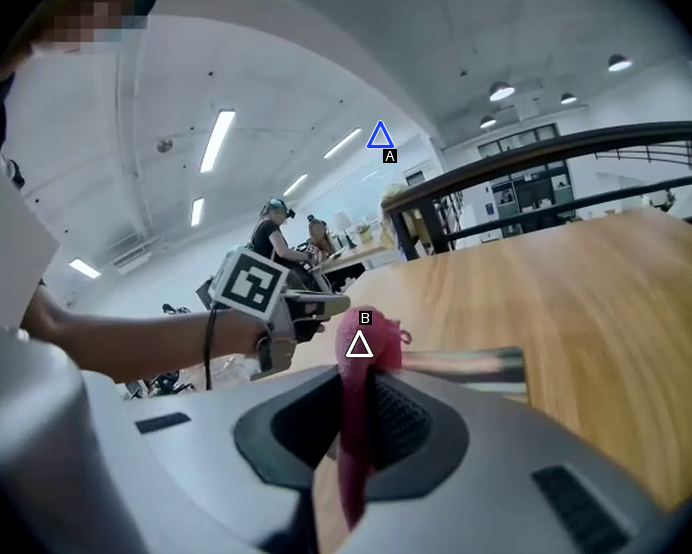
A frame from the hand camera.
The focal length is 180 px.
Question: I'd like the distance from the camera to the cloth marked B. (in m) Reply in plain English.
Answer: The distance between the lens and the cloth marked B is 0.10 metres.

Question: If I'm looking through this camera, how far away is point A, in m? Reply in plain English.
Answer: Point A is at a depth of 3.91 metres.

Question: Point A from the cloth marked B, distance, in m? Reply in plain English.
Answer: Going straight from point A to the cloth marked B covers 5.41 metres.

